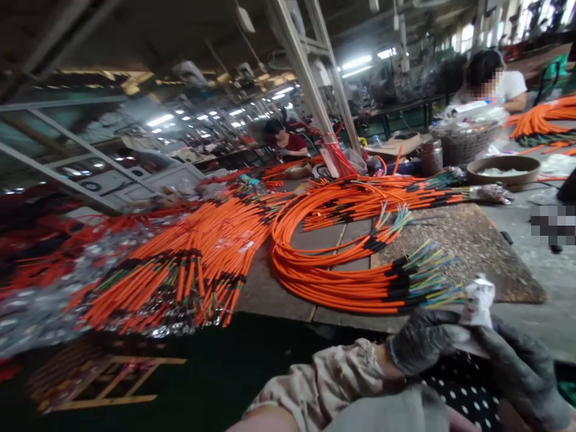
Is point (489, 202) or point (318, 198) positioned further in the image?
point (318, 198)

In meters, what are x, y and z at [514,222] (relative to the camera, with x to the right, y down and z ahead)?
(0.684, 0.026, 0.405)

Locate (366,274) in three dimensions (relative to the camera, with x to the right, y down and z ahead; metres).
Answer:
(0.218, 0.221, 0.493)

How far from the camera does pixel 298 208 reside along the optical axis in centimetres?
91.8

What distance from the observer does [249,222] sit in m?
0.95

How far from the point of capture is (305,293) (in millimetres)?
571

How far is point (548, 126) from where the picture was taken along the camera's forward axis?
617mm

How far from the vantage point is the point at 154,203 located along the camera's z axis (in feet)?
6.57

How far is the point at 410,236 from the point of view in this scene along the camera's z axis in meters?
0.53

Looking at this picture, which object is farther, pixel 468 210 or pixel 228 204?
pixel 228 204

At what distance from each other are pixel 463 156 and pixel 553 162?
30.4cm

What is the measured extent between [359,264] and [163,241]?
71.9cm

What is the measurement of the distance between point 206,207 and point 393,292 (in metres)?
0.88

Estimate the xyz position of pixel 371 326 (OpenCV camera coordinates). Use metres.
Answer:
(0.191, 0.341, 0.398)

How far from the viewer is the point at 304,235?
1.17 meters

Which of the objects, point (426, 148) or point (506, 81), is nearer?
point (426, 148)

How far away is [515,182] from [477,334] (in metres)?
0.73

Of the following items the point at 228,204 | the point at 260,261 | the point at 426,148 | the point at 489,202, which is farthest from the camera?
the point at 228,204

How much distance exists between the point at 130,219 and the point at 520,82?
9.600ft

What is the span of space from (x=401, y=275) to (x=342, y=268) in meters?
0.19

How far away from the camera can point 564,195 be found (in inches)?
13.72

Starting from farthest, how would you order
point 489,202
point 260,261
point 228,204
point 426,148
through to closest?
point 228,204 > point 260,261 > point 426,148 > point 489,202

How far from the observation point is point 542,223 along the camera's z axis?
1.344ft
